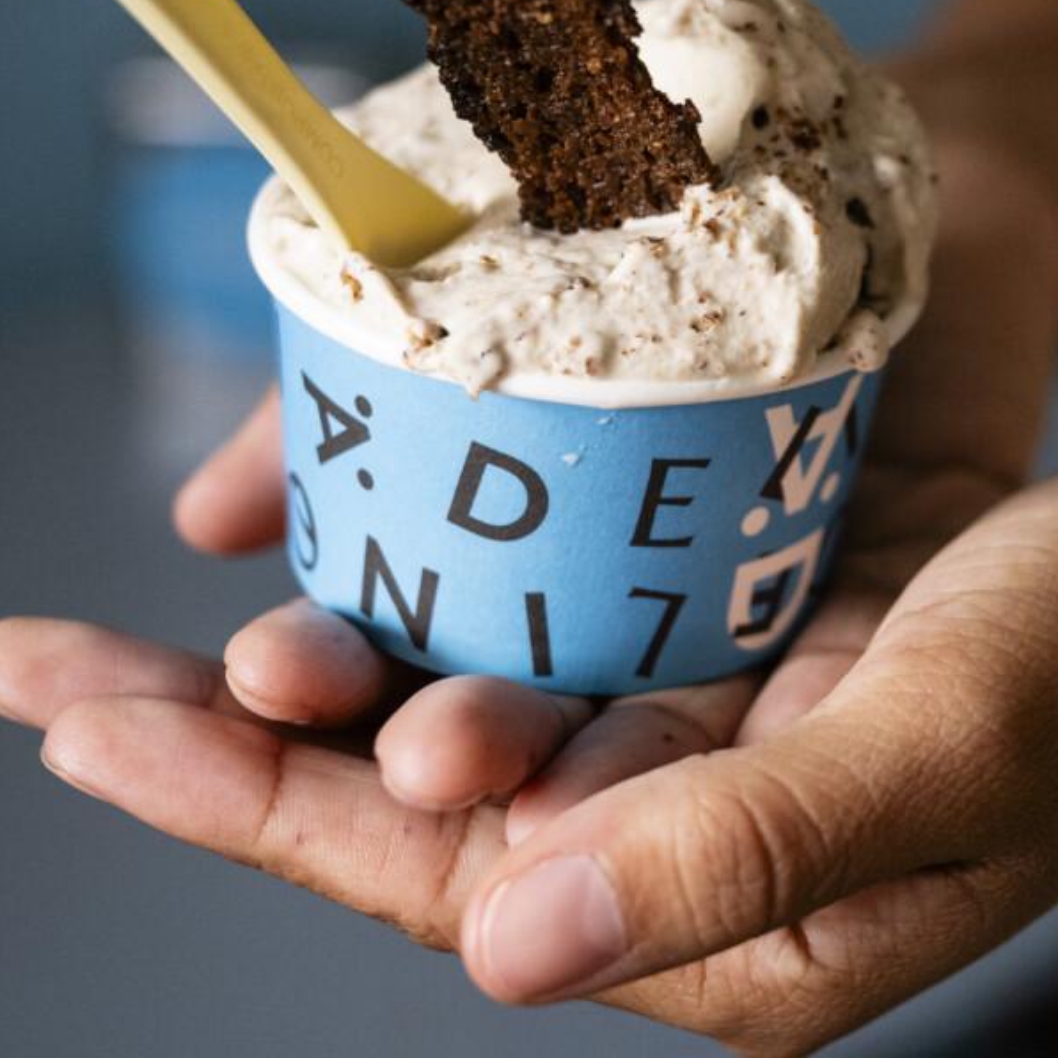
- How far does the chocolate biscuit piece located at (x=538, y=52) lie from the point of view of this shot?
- The range from the camera to the chocolate biscuit piece located at (x=538, y=52) is 36.8 centimetres.
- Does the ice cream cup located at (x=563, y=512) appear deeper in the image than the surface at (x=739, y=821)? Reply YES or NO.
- YES
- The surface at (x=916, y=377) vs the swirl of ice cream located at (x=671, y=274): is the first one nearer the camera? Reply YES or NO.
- NO
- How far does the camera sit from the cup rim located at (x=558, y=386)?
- The cup rim located at (x=558, y=386) lies at roughly 35.2 centimetres from the camera.
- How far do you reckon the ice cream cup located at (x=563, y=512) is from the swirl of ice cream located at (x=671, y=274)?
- The ice cream cup located at (x=563, y=512) and the swirl of ice cream located at (x=671, y=274) sit about 3.4 centimetres from each other.
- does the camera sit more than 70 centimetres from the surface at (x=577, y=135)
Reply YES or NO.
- NO
